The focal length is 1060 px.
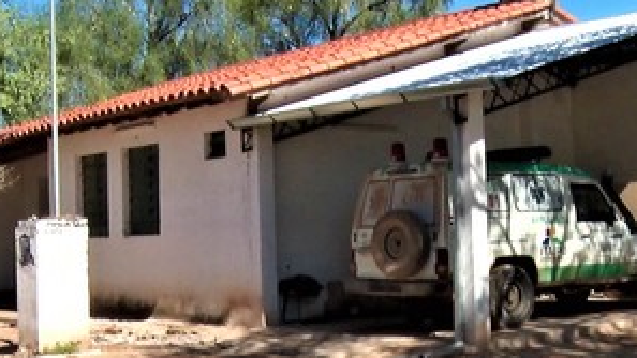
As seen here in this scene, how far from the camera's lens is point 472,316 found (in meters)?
11.1

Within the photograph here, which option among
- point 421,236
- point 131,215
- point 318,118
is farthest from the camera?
point 131,215

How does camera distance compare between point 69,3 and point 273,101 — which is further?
point 69,3

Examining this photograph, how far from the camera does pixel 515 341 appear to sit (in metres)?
11.5

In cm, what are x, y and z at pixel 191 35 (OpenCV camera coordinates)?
(-331, -381, 2873)

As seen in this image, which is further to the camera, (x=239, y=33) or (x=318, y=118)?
(x=239, y=33)

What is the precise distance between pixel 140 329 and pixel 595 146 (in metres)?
8.45

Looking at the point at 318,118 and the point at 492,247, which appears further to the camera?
the point at 318,118

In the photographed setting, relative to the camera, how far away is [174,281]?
15899 millimetres

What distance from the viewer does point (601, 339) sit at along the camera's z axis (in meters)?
12.0

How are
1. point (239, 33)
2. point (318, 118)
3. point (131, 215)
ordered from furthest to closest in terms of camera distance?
point (239, 33) → point (131, 215) → point (318, 118)

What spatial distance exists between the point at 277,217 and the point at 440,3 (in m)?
15.1

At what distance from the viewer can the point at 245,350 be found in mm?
12261

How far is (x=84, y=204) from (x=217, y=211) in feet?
14.4

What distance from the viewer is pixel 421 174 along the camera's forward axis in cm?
1241

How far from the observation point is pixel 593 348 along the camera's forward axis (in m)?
11.5

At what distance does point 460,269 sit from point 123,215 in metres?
7.55

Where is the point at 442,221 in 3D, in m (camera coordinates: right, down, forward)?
(1.40, 0.49, 11.95)

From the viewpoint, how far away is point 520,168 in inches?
502

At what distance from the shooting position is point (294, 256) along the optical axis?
14.5m

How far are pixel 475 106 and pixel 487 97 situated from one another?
14.8 ft

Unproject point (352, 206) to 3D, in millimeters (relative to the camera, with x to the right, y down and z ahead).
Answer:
(488, 393, 15067)

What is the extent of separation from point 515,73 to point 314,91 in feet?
13.3
